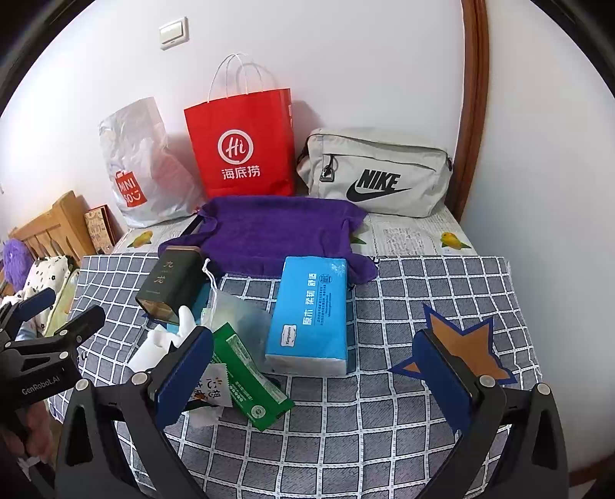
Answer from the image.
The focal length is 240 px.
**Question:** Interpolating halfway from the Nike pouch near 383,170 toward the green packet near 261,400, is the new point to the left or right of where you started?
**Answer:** left

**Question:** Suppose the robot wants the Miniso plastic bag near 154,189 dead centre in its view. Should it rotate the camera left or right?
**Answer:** left

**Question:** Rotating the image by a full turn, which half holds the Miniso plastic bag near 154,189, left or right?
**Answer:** left

